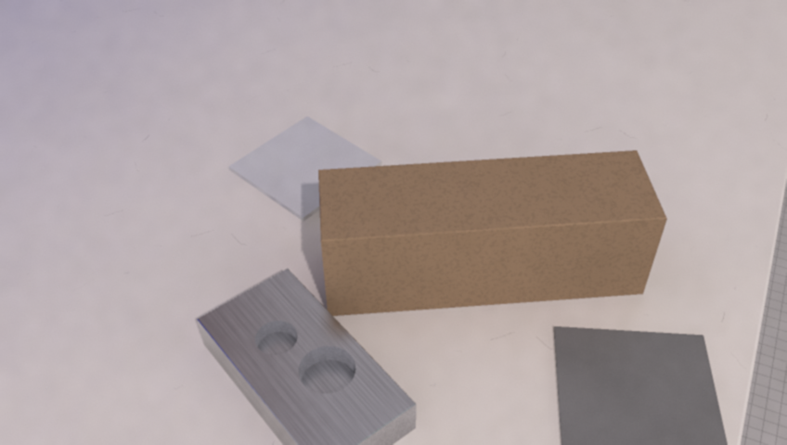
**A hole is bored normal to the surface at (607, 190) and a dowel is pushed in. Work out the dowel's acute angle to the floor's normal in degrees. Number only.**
0

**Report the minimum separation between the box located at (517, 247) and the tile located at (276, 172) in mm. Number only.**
29

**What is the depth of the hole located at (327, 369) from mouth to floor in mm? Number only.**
14

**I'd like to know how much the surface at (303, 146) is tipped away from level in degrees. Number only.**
0

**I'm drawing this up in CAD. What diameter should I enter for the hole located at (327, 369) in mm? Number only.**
33

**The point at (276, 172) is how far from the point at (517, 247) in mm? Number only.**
213

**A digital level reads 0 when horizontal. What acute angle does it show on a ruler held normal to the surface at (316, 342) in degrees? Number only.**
89

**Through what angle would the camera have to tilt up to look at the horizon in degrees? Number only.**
45

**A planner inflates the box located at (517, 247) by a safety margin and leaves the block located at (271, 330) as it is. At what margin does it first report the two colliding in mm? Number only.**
8

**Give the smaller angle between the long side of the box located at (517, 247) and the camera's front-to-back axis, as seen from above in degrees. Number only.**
85

